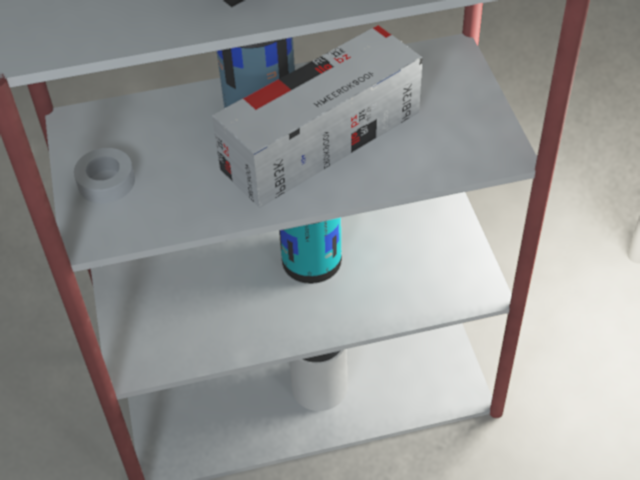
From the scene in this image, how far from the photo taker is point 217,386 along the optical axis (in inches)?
53.10

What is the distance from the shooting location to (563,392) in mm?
1338

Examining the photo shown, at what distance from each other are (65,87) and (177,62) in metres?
0.195

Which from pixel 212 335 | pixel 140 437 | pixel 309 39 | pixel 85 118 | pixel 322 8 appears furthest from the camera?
pixel 309 39

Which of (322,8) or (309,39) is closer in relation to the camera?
(322,8)

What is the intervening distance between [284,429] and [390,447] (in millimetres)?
136

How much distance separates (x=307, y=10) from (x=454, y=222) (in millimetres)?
494

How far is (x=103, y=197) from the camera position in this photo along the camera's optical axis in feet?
3.153

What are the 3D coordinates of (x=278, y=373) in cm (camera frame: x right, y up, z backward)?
(-5.5, -17.6, -135.9)

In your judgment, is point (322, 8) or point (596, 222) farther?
point (596, 222)

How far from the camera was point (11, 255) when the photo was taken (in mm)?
1514

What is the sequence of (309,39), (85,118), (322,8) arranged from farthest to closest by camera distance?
1. (309,39)
2. (85,118)
3. (322,8)

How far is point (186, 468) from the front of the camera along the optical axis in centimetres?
127.4

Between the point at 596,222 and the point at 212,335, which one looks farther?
the point at 596,222

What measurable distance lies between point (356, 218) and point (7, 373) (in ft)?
1.729

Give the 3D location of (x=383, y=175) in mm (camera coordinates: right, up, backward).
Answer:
(60, 61, -979)

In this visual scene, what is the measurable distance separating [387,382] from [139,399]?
324 millimetres

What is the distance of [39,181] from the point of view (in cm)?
82.8

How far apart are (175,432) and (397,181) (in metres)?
0.516

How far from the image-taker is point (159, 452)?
4.230 feet

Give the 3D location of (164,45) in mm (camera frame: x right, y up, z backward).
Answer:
(-116, 145, -770)

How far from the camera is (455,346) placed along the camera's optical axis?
4.521ft

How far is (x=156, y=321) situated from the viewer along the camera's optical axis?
1148mm
